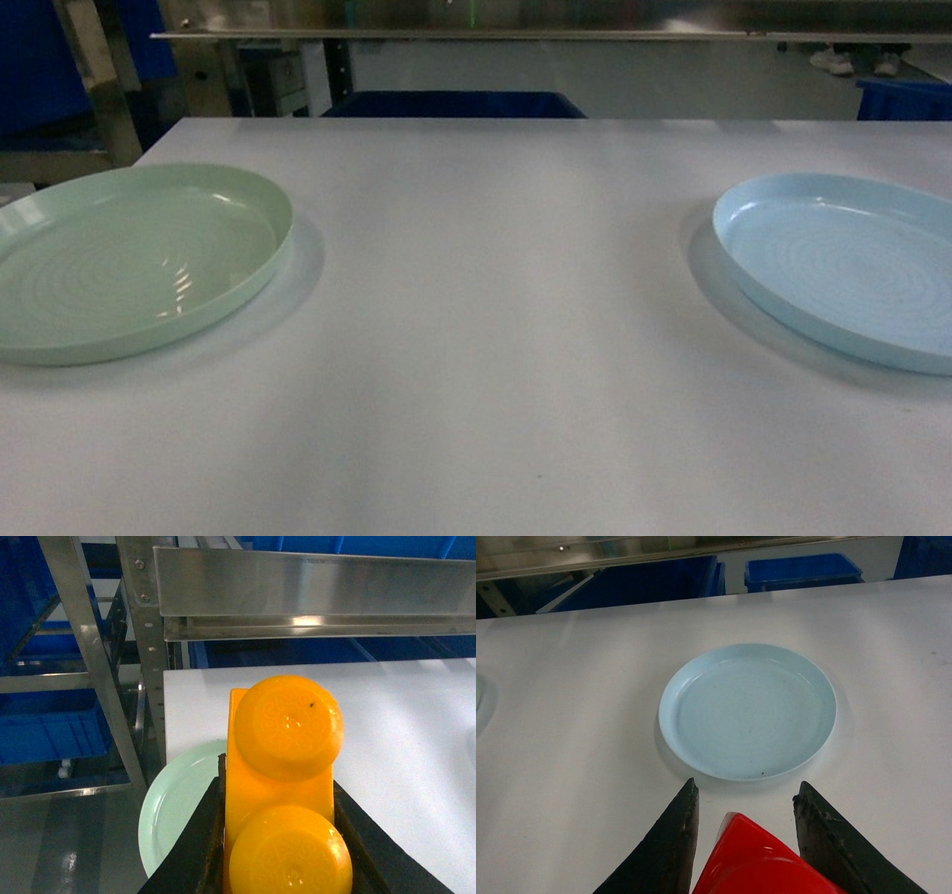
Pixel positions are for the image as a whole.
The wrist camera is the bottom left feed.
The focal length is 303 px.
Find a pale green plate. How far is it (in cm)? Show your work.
Location: (178, 812)
Edges: (140, 851), (208, 742)
Apparent span = √((208 − 140)² + (851 − 742)²) = 128 px
Actual span ≈ 13.1 cm
Depth = focal length × actual span ÷ apparent span = 303 × 13.1 ÷ 128 = 31.0 cm
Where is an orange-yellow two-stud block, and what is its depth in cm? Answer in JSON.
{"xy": [286, 760], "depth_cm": 6.8}
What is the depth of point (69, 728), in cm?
76.5
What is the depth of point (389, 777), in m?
0.374
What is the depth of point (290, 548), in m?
0.325
